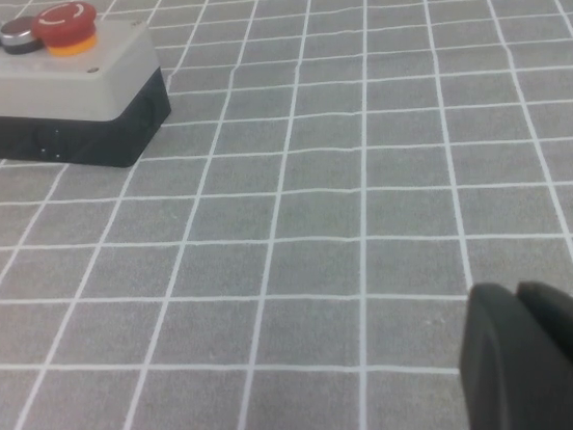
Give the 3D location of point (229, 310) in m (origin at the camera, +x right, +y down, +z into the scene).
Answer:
(-0.027, 0.045, 0.297)

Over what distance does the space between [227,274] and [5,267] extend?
12.6 cm

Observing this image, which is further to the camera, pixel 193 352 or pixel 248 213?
pixel 248 213

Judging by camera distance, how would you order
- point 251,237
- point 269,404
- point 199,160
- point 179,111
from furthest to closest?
point 179,111 → point 199,160 → point 251,237 → point 269,404

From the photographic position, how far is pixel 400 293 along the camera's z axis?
29.1 centimetres

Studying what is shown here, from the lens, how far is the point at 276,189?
0.36m

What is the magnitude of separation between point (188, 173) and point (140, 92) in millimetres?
63

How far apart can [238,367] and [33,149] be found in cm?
22.5

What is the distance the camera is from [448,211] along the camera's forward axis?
32.7cm

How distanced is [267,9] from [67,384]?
37.6 centimetres

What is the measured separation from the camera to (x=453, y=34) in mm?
466

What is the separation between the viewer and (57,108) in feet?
1.23

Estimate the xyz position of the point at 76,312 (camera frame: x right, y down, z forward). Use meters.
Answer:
(-0.104, 0.048, 0.309)

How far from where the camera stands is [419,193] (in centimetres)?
34.1

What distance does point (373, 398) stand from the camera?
0.829ft

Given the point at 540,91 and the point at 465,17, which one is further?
the point at 465,17

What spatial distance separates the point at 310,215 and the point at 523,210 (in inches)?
4.23

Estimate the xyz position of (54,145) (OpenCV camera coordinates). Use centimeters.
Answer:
(-14.8, -4.4, 39.9)

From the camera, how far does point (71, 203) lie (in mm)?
376

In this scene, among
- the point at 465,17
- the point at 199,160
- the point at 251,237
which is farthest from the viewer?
the point at 465,17

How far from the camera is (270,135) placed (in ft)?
1.31

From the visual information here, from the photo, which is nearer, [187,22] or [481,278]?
[481,278]

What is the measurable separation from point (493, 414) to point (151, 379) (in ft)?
0.74
